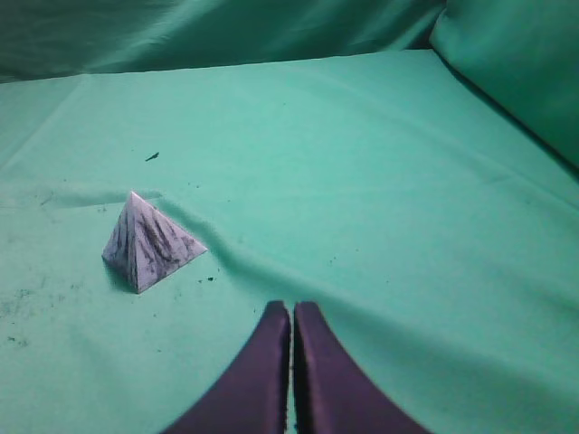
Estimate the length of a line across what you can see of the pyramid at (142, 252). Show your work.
Real size ≈ 5.3 cm
Edge pixels: (122, 279), (169, 220)
Apparent size = sqrt((169 - 122)^2 + (279 - 220)^2) = 75 px
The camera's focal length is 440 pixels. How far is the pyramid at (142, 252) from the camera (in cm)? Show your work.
Depth = focal length * real size / apparent size = 440 * 5.3 / 75 = 31.1 cm
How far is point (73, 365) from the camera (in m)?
0.271
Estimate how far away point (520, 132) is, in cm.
43.4
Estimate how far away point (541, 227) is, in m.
0.330
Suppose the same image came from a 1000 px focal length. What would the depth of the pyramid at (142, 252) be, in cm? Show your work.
Depth = focal length * real size / apparent size = 1000 * 5.3 / 75 = 70.7 cm
